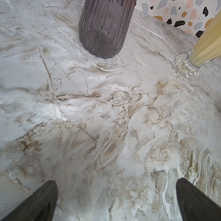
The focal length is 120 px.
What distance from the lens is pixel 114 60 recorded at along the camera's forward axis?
295 mm

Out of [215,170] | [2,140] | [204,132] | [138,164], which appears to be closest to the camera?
[2,140]

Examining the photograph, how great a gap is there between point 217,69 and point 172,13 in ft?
0.946

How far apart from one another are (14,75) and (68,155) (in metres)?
0.142

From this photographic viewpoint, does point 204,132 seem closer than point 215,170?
No

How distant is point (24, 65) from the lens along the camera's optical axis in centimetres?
21.3

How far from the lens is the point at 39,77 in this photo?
21.2 cm

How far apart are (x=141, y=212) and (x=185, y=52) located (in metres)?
0.495

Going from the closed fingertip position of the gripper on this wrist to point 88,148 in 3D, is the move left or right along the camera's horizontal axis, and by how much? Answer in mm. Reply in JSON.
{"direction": "left", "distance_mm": 39}

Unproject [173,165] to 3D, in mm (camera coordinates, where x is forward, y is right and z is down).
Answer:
(228, 122, 99)

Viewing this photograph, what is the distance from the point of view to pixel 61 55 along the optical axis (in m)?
0.247

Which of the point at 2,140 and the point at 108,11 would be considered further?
the point at 108,11

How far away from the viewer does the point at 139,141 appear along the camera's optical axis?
0.740ft

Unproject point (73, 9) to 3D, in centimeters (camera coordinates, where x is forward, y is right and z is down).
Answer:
(32.1, -9.0, -23.5)

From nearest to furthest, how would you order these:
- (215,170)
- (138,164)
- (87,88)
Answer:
(138,164) → (87,88) → (215,170)

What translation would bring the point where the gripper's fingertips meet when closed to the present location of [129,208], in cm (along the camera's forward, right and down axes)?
(7.9, 2.3, 7.8)

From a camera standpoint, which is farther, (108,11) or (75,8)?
(75,8)

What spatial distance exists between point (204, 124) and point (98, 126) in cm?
28.7

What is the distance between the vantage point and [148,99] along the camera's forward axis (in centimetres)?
28.0

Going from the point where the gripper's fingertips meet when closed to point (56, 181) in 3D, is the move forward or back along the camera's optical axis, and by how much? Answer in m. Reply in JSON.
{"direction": "forward", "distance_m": 0.065}

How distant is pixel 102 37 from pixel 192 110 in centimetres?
28.2

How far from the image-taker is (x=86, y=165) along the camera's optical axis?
0.584 feet

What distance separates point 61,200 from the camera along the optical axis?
152mm

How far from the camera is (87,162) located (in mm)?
180

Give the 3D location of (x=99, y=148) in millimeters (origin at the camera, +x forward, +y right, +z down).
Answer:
(195, -17, 56)

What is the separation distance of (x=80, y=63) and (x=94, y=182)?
20.5 cm

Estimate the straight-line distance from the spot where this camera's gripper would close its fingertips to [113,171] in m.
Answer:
0.100
